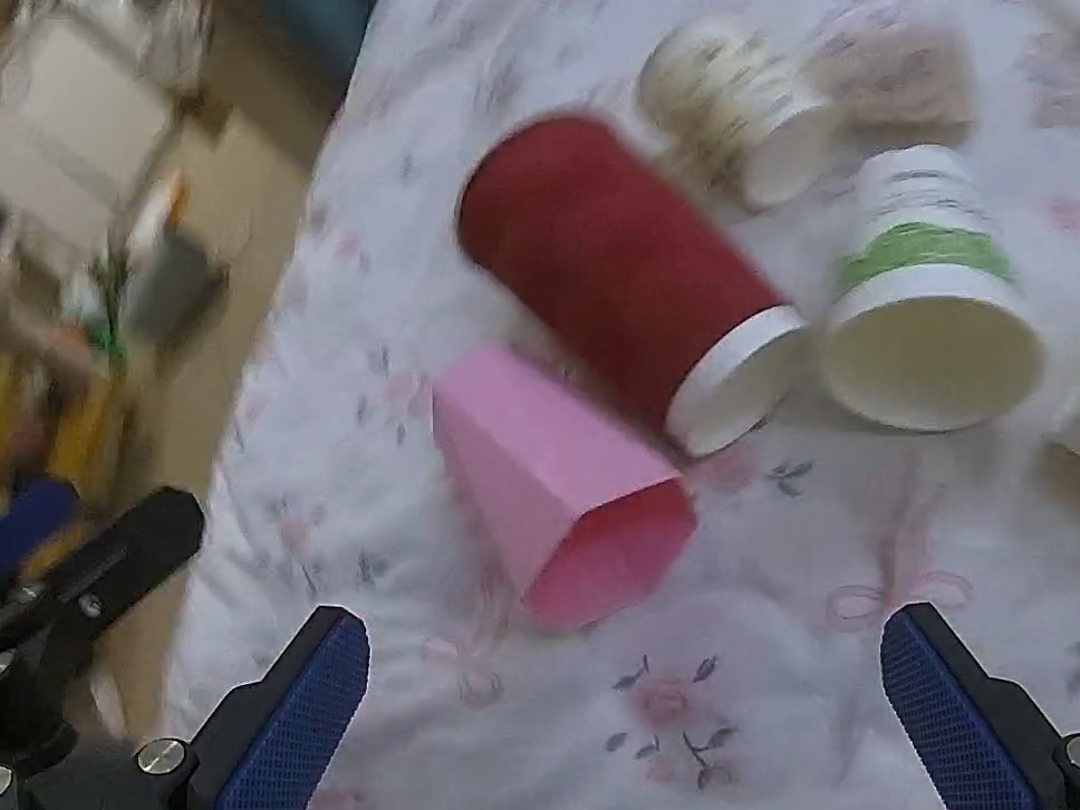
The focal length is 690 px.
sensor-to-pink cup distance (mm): 245
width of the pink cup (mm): 54
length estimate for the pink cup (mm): 110
